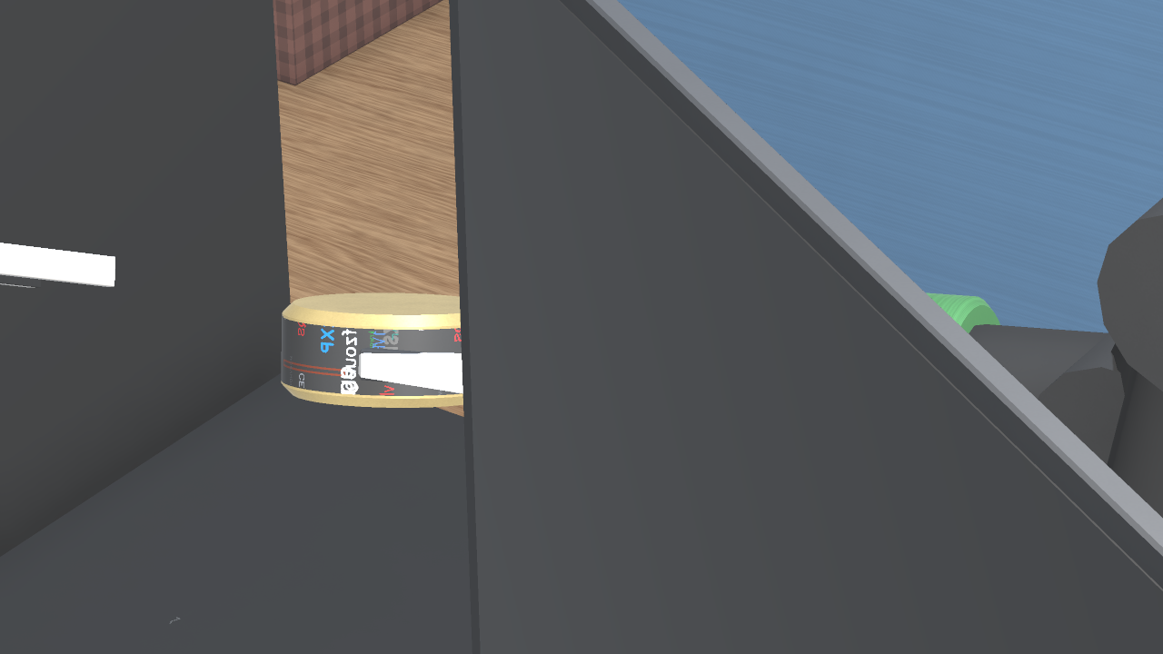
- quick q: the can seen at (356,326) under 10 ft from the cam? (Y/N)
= Y.
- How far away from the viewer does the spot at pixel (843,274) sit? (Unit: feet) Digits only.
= 3.4
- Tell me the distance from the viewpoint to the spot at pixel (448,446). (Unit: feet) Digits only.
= 6.2
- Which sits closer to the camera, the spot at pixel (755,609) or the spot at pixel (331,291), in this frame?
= spot at pixel (755,609)
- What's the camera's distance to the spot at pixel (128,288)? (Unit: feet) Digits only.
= 6.1
